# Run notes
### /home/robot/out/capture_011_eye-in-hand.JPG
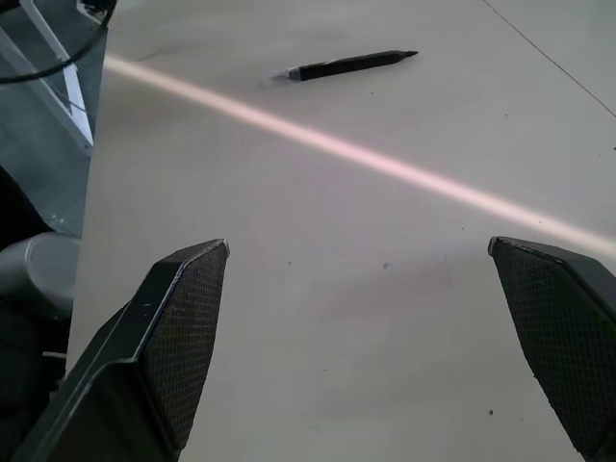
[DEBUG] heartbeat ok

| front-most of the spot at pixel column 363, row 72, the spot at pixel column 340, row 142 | spot at pixel column 340, row 142 |
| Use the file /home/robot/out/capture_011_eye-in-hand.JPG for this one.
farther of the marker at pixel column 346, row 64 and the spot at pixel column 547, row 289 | marker at pixel column 346, row 64 |
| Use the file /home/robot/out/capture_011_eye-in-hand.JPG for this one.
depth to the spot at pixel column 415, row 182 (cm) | 26.3 |
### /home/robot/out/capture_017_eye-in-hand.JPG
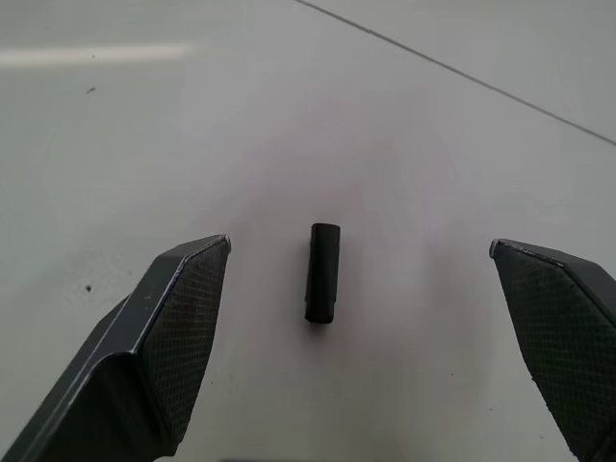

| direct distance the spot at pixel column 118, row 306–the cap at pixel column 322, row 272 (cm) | 7.1 |
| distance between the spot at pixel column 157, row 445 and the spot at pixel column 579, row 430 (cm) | 7.5 |
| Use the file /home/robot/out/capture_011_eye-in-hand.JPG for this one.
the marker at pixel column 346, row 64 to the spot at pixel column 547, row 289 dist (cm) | 30.4 |
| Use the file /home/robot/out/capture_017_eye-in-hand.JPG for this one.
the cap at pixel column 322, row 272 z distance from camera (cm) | 12.5 |
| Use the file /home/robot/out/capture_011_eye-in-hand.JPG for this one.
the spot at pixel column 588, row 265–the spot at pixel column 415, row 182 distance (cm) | 19.7 |
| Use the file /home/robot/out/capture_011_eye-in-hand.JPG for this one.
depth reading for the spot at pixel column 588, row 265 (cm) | 7.2 |
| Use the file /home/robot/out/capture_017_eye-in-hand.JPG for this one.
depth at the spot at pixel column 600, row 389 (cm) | 6.3 |
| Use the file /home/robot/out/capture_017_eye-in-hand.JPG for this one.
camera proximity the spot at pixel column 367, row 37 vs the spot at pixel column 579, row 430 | spot at pixel column 579, row 430 |
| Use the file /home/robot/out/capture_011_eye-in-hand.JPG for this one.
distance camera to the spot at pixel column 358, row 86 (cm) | 32.8 |
